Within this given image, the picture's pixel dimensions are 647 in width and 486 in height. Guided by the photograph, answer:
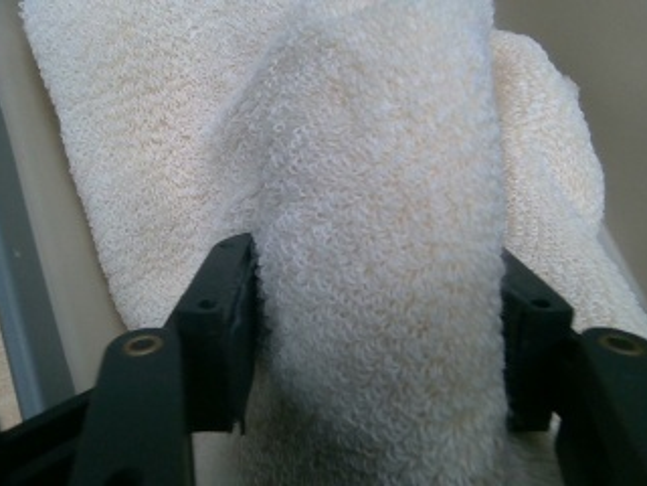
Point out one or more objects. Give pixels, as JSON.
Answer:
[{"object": "cream towel", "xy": [387, 233]}]

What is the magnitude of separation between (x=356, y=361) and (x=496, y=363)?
0.02 meters

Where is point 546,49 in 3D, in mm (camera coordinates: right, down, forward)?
(92, -80, 183)

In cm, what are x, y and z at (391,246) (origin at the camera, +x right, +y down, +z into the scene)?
(1.2, 0.1, 8.0)

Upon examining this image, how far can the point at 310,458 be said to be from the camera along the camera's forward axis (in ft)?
0.27

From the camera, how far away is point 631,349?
0.07 m

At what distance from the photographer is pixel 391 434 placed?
0.08 m

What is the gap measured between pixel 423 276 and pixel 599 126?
14.3 centimetres

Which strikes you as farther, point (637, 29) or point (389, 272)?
point (637, 29)

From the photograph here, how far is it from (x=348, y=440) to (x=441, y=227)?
4.2cm

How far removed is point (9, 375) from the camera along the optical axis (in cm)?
16.0

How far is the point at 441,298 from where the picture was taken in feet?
0.26

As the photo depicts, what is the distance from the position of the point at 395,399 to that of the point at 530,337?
0.083 feet

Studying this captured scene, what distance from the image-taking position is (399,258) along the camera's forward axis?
80mm

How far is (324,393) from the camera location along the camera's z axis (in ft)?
0.27

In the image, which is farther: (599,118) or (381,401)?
(599,118)

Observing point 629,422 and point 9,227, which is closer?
point 629,422

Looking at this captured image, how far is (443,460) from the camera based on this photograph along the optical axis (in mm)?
75
